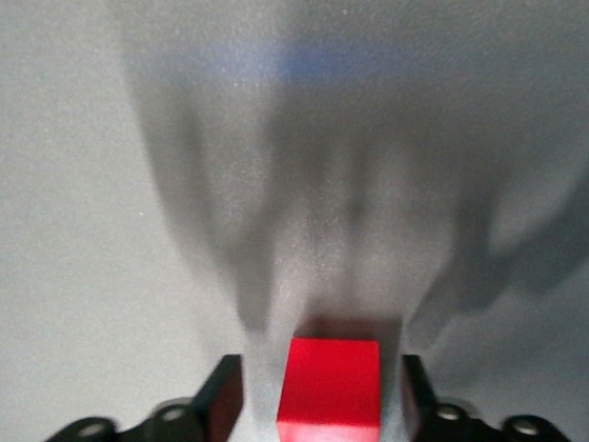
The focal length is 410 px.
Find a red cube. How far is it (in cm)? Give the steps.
Location: (330, 398)
Edge pixels: (279, 402), (380, 406)
Size in pixels = sqrt((380 - 279)**2 + (406 - 402)**2) = 101 px
True size ~ 3.2 cm
Distance from the camera = focal length * true size / size in pixels = 410 * 3.2 / 101 = 13.0 cm
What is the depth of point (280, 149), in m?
0.109
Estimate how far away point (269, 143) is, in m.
0.108
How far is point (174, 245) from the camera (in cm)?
13.0
